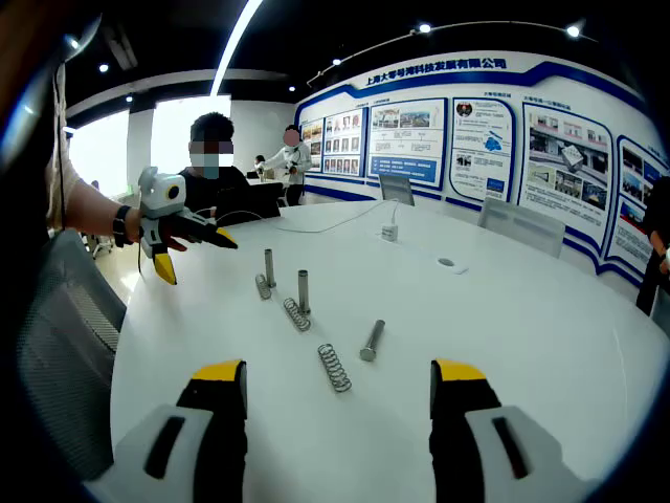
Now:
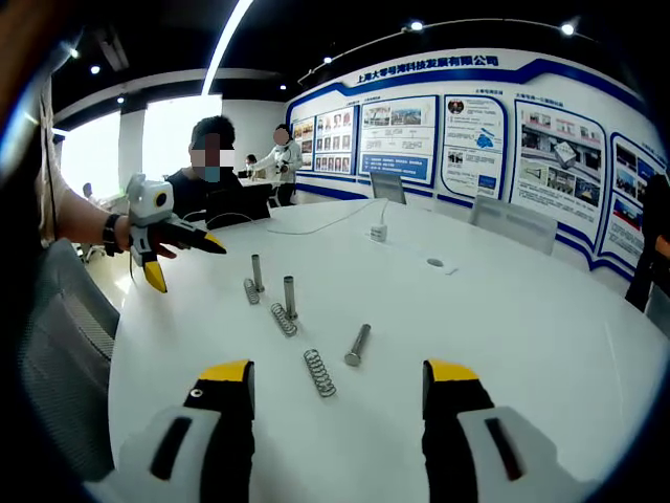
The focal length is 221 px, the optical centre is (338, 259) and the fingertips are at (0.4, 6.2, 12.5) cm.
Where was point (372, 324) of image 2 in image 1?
[386, 320]
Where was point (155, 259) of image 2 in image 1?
[165, 251]
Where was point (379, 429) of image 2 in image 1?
[392, 426]
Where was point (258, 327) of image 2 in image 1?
[269, 322]
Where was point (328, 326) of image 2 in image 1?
[341, 323]
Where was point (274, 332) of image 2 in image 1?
[287, 327]
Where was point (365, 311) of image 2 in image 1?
[376, 309]
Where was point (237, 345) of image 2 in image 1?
[247, 340]
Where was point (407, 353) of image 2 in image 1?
[418, 351]
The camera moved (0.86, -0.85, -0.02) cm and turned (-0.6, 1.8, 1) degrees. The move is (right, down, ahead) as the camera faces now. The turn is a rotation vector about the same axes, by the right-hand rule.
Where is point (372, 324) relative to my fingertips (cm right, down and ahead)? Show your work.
Match in image 1: (386, 320)
Lens distortion: small
With the camera's turn undone = (386, 320) rotated by (0.6, -1.8, -1) degrees = (380, 316)
Disparity in x = 380 − 372 = 8 px, too small to triangulate
Depth by eye ≈ 26.9 cm
Right of the camera ≈ 4.3 cm
Down from the camera ≈ 8.2 cm
Offset = (right, down, depth) − fingertips = (4.3, 8.2, 26.9) − (0.4, 6.2, 12.5) = (3.9, 2.0, 14.4) cm
Between the fingers? no
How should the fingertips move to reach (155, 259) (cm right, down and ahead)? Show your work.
Match in image 1: (165, 251)
Lens distortion: too large to triangulate
Depth by eye ≈ 21.2 cm
Right of the camera ≈ -23.5 cm
Down from the camera ≈ 0.0 cm
Offset = (right, down, depth) − fingertips = (-23.5, 0.0, 21.2) − (0.4, 6.2, 12.5) = (-23.9, -6.2, 8.7) cm
Between the fingers? no
